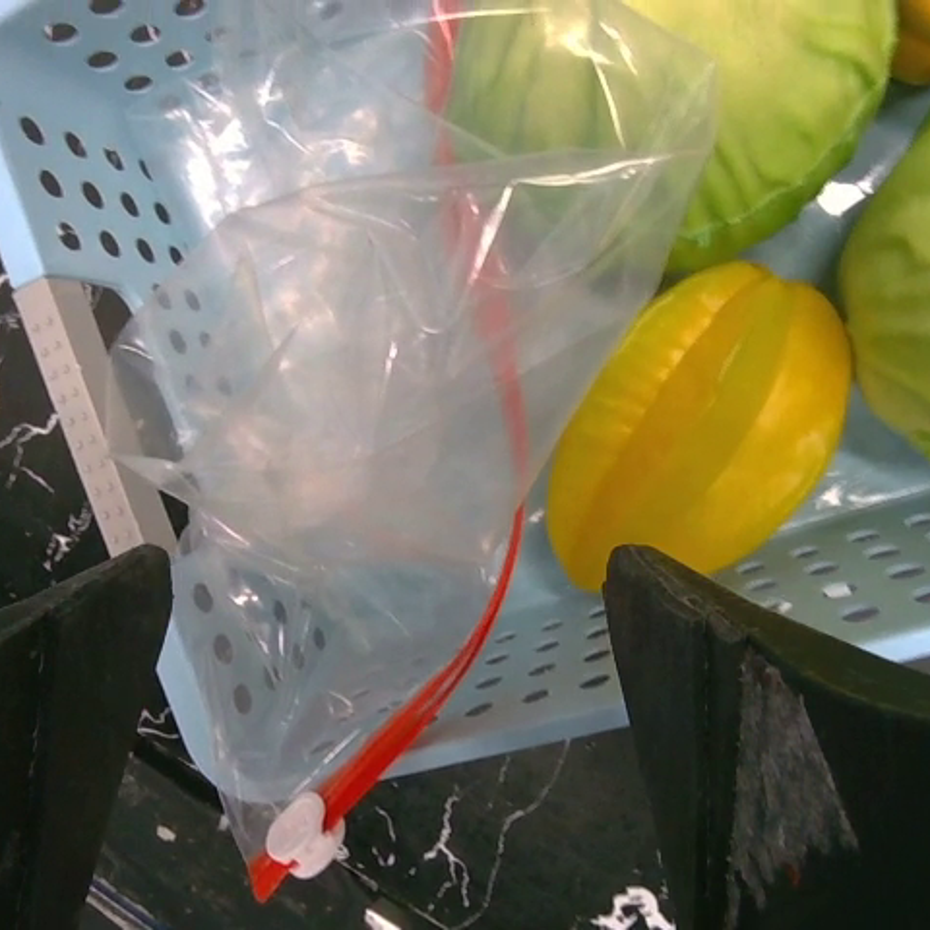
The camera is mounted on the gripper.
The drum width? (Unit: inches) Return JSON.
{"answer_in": null}
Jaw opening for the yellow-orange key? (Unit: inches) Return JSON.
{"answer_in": null}
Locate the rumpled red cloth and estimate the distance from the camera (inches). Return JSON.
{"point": null, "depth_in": null}
